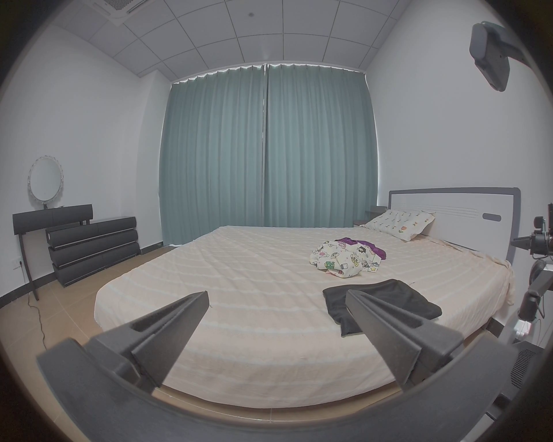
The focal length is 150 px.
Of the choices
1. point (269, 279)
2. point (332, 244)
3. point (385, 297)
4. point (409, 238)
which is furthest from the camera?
point (409, 238)

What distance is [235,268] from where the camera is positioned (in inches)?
24.50

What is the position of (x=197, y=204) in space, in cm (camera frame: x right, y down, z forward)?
(-112.3, -24.7, 200.1)

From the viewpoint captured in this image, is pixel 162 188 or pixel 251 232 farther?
pixel 162 188

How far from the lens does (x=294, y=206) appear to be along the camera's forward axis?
6.452ft

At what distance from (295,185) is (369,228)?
3.430ft

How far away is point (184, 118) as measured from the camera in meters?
1.826

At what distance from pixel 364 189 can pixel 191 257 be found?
85.79 inches

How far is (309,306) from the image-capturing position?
38.5 cm

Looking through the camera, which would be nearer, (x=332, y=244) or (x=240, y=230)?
(x=332, y=244)

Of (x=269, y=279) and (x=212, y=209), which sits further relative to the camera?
(x=212, y=209)

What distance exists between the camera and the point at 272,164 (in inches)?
74.73

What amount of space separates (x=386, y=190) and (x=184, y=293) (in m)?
2.242

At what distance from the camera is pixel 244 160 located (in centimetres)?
189.8

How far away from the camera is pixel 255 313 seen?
14.13 inches

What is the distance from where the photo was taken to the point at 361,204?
1.944 metres

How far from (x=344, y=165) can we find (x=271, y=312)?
6.719ft

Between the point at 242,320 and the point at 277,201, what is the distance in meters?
1.711

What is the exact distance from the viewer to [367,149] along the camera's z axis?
1.814 meters

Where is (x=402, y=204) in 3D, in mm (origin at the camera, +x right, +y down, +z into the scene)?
(1397, -189, 1338)

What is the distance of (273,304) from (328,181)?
183.5cm

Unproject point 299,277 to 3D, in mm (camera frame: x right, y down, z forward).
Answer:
(91, 218, 553)

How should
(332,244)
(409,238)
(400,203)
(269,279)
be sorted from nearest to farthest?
(269,279) < (332,244) < (409,238) < (400,203)
